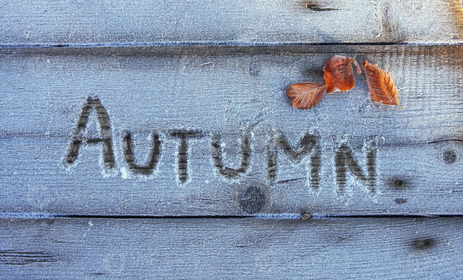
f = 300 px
**Question:** distance camera the brown autumn leaf at 380,85
Measure in inches. No need to be exact. Reply in plain English.
**Answer:** It's roughly 11 inches from the lens.

**Question:** depth from camera for the surface at 259,224
Measure in inches. No need to be exact. Reply in plain English.
**Answer:** 12 inches from the camera.

**Question:** Say whether the surface at 18,192 is located less than 21 inches from the camera that shot this. True or false?
**Answer:** true

**Question:** At what distance from the camera does the surface at 396,102 appear? Measure in inches. No need to be exact. Reply in plain English.
**Answer:** Around 11 inches.

**Question:** Is the camera more than 6 inches away from the surface at 178,144? True or false?
**Answer:** true

